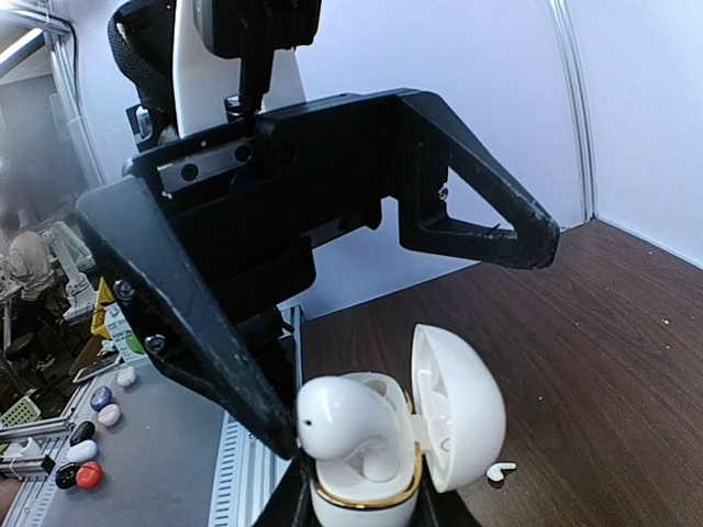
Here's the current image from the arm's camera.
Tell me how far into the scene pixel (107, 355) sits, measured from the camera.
That's 78.7 centimeters.
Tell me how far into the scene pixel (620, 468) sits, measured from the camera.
That's 26.6 centimeters.
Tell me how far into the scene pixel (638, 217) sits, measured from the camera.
That's 62.5 centimeters.
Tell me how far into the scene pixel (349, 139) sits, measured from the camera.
That's 13.4 centimeters.
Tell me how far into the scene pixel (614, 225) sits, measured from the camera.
That's 68.5 centimeters.
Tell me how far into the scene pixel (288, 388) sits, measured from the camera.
That's 53.2 centimeters.
